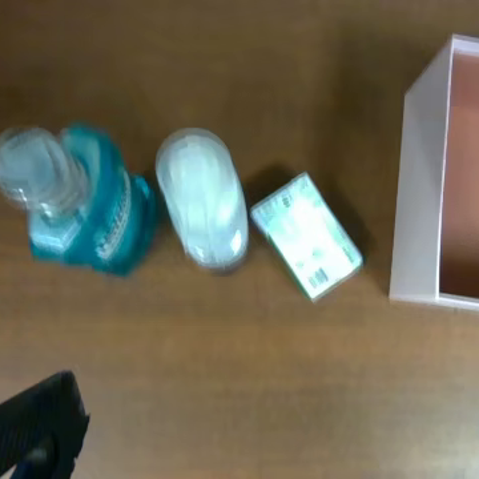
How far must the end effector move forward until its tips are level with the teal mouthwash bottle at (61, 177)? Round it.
0.12 metres.
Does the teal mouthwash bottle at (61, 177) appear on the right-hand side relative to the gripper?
No.
